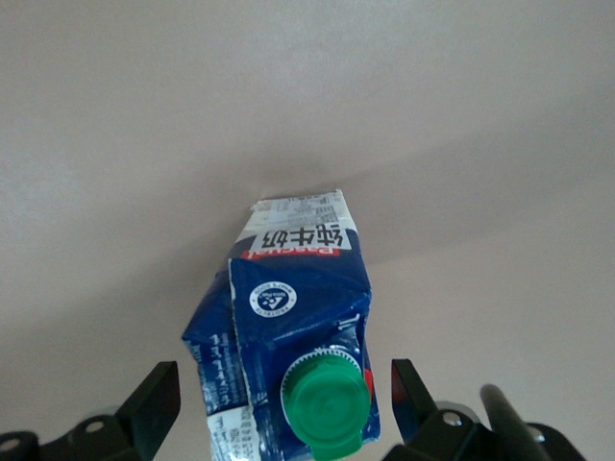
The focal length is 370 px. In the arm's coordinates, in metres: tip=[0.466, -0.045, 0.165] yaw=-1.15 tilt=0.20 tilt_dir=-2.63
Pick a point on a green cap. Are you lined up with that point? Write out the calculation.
Green cap: at (325, 394)
Where the gripper would land: (285, 367)
Gap right in the picture ≈ 0.015 m
Gap up in the picture ≈ 0.014 m (measured in the arm's xy plane; from this camera angle, the point appears below the landing spot)
Picture right, in the arm's axes = (cos(yaw), sin(yaw)) = (cos(-1.15), sin(-1.15)) = (0.408, -0.913)
Picture up, in the arm's axes = (-sin(yaw), cos(yaw)) = (0.913, 0.408)
Move = gap right * picture right + gap up * picture up = 0.015 * (0.408, -0.913) + 0.014 * (0.913, 0.408) = (0.019, -0.008) m
Goal = tip + move = (0.466, -0.045) + (0.019, -0.008) = (0.485, -0.053) m
Distance to move = sqrt(0.019^2 + (-0.008)^2) = 0.021 m
Lined up (within 0.02 m)? 0.021 >= 0.02, so no
